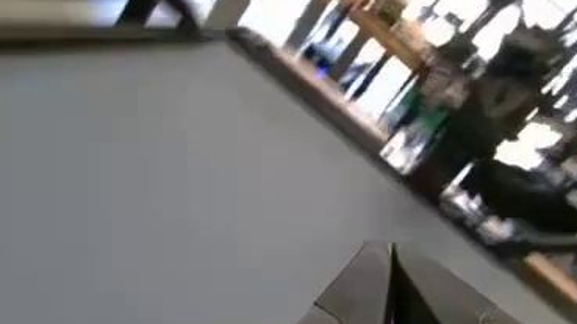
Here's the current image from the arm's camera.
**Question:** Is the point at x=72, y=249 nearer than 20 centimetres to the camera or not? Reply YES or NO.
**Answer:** NO.

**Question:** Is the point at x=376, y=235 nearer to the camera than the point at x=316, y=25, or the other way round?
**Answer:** point at x=376, y=235

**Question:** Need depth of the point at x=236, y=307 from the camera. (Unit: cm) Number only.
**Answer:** 37.2

